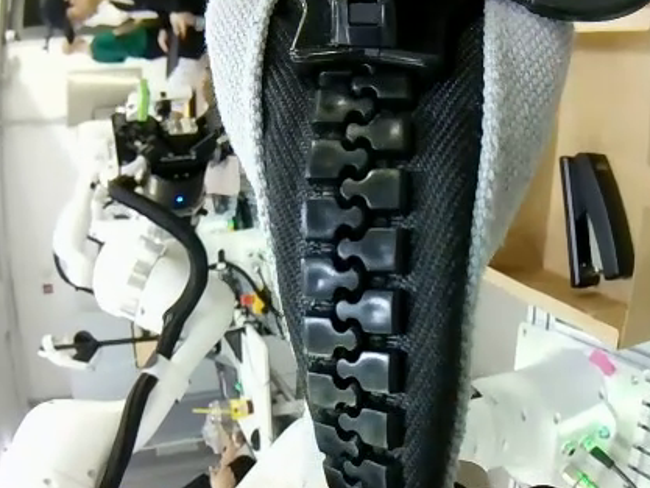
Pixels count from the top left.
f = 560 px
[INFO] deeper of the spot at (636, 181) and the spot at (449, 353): the spot at (636, 181)
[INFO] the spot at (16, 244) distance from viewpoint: 4878 mm
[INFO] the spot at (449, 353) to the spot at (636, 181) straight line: 441 mm
